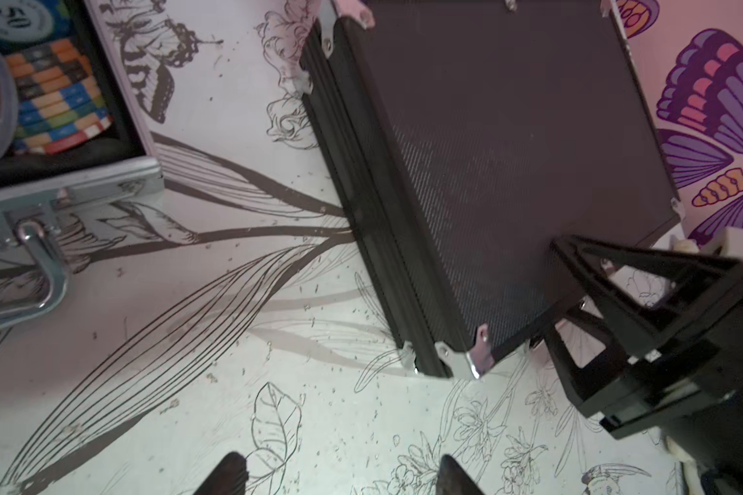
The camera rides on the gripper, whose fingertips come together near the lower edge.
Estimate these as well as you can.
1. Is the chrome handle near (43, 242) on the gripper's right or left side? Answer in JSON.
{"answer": "left"}
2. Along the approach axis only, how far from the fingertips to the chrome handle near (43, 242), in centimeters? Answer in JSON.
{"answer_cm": 6.8}
